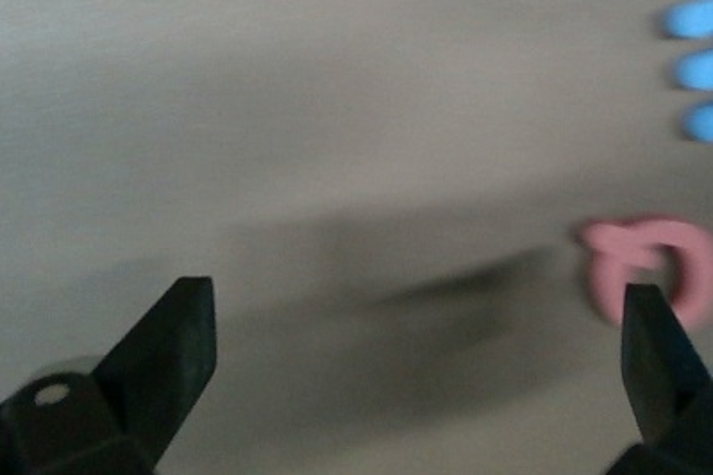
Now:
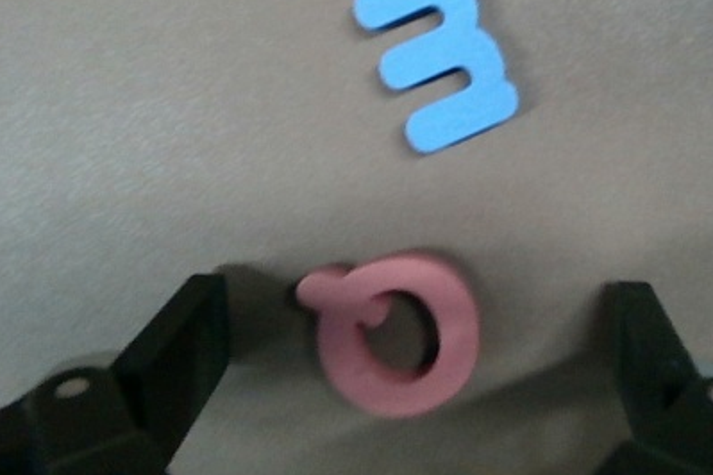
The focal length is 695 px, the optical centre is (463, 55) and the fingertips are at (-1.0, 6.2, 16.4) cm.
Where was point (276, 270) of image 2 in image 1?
[567, 214]
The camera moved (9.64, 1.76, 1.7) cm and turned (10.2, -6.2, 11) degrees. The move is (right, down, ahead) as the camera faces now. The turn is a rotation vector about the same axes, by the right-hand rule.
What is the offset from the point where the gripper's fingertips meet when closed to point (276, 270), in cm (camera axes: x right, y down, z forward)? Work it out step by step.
In image 1: (567, 214)
Lens distortion: small
Corrected for the turn = (567, 214) rotated by (-10.2, 6.2, -11) degrees = (697, 324)
Disparity in x = 697 − 276 = 421 px
Pixels from centre = 697 − 463 = 234 px
Depth = (focal length × move right − pixels from centre × move ahead) ÷ disparity = (695 × 9.64 − 234 × 1.7) ÷ 421 = (6699.8 − 397.8) ÷ 421 = 6302 ÷ 421 = 15.0 cm
Right of the camera = (x − centre x) × depth ÷ focal length = (276 − 463) × 15.0 ÷ 695 = -4.0 cm
Down from the camera = (y − centre y) × depth ÷ focal length = (270 − 55) × 15.0 ÷ 695 = 4.6 cm
From the fingertips = (right, down, depth) − fingertips = (-4.0, 4.6, 15.0) − (-1.0, 6.2, 16.4) = (-3.0, -1.6, -1.4) cm
Is that point where the fingertips would close? maybe
